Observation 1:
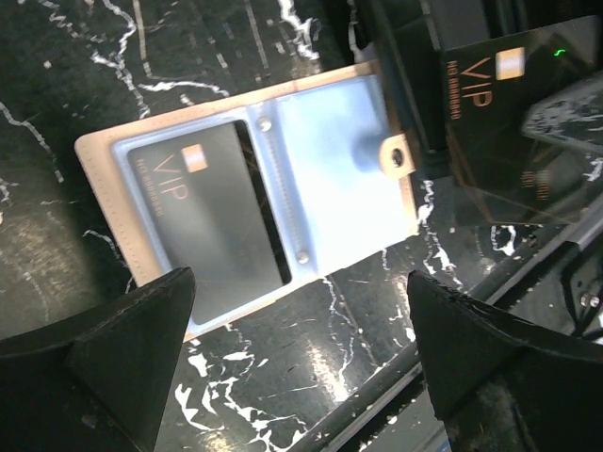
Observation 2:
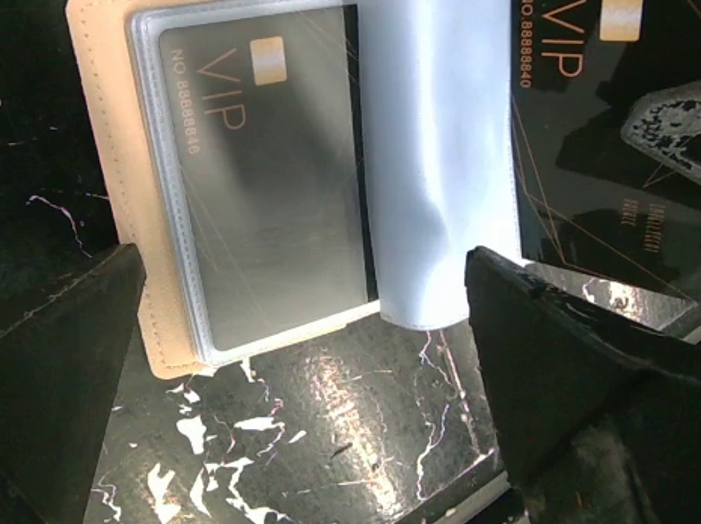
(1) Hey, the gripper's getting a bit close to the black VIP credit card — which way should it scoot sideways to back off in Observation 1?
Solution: Right
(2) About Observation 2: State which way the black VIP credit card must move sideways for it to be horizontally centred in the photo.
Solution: Left
